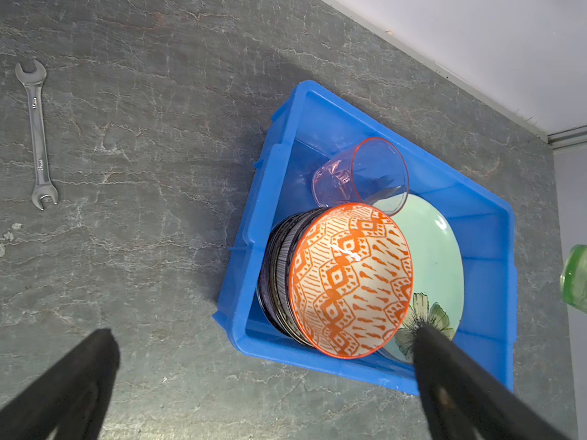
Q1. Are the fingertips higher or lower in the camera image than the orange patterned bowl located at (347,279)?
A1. Lower.

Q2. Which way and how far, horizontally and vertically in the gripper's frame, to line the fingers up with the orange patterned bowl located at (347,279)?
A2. Right 9.1 cm; down 12.9 cm.

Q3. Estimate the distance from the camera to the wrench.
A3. 28.7 cm.

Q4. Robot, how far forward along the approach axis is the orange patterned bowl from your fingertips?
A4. 16.0 cm.

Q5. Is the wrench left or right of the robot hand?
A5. Left.

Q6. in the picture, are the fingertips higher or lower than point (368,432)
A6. Higher.

